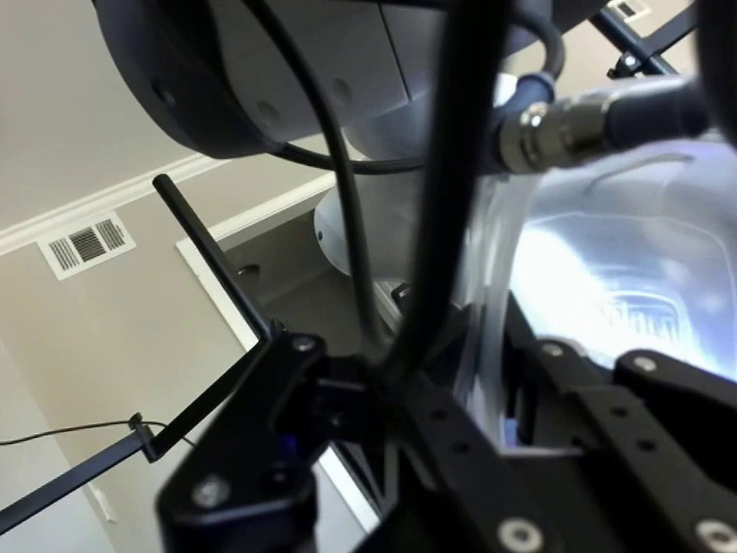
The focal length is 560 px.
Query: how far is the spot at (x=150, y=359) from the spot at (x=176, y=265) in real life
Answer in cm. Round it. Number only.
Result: 54
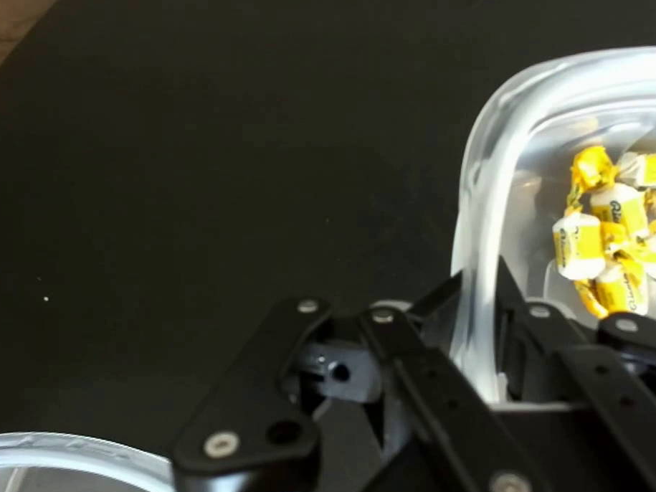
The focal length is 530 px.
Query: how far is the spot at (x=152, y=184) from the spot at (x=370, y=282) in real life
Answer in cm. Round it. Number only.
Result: 14
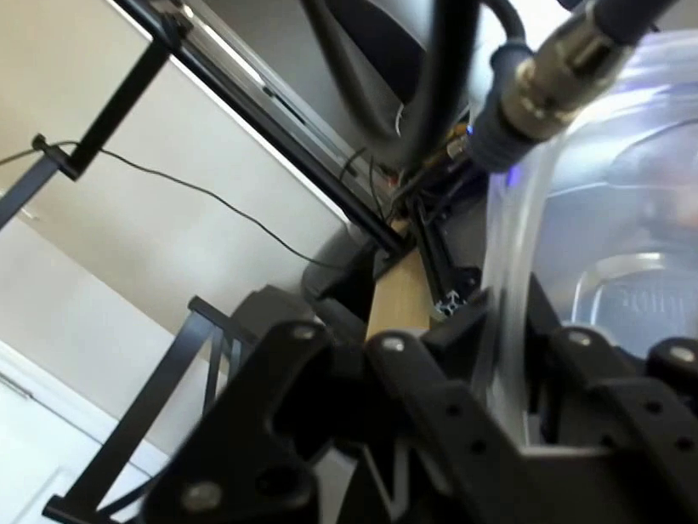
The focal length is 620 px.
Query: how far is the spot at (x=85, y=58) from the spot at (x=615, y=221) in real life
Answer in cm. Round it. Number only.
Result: 256
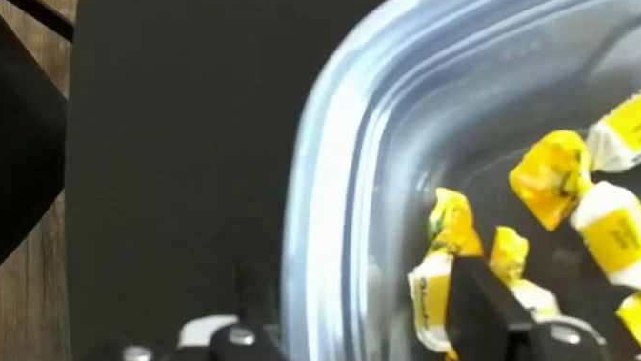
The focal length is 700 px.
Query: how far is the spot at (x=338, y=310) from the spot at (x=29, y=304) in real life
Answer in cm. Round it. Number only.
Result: 104
